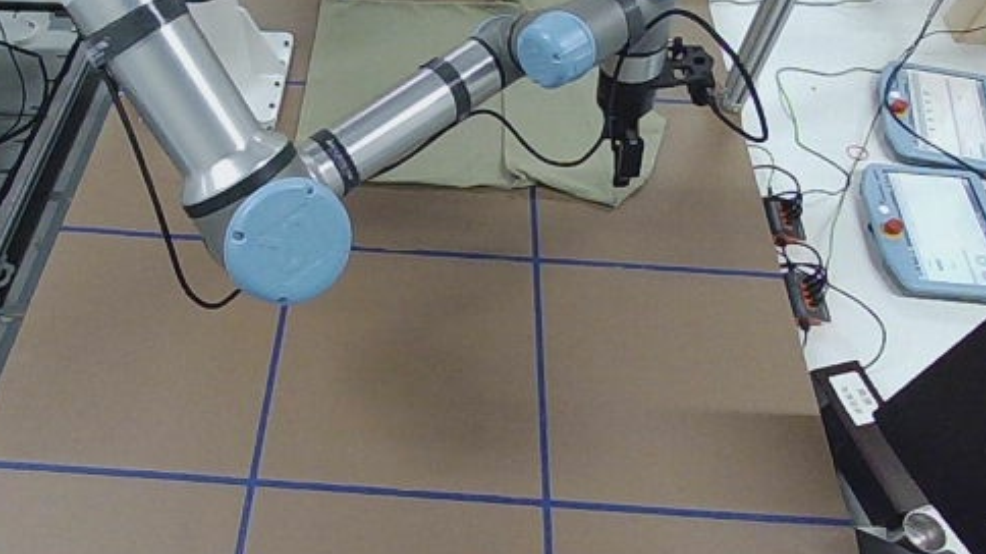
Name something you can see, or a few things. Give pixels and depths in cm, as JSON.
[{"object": "black monitor and stand", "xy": [944, 479], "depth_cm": 93.8}]
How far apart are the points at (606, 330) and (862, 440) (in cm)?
39.3
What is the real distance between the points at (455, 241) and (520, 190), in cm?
16.1
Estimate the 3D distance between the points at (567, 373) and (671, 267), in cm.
27.6
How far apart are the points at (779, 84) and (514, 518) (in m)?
1.191
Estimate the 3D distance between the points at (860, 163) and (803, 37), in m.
0.402
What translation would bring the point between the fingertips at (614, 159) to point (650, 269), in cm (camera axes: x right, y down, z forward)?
10.6, 15.5, 16.1
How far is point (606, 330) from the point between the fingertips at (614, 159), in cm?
26.7
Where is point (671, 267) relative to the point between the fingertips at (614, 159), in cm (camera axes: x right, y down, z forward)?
14.2, 15.2, 16.8
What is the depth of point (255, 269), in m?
0.652
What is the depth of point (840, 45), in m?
1.716
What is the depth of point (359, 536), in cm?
97.9
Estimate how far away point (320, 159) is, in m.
0.827
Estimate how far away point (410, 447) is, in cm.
105.3
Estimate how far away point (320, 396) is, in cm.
109.5
